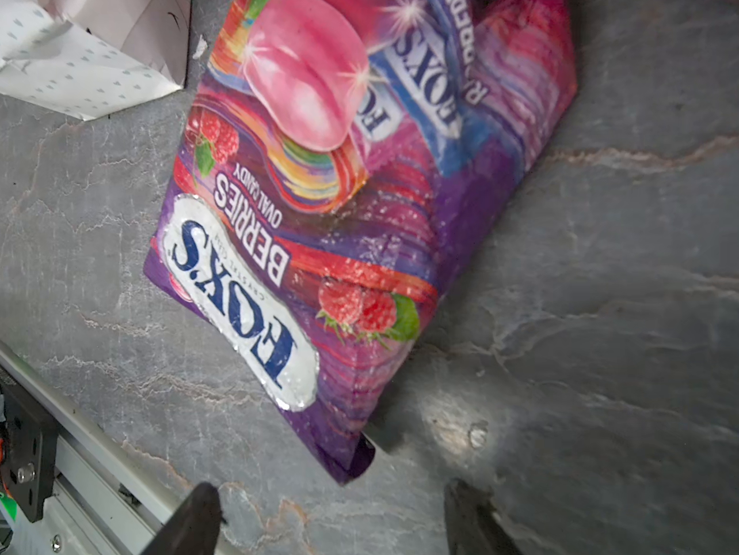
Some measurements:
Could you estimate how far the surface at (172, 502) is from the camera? 18.5 centimetres
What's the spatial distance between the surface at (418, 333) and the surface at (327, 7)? 8.0 centimetres
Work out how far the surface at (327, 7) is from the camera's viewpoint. 9.8 centimetres
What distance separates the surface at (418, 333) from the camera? 10.1 centimetres
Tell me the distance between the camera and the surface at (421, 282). 9.5 centimetres
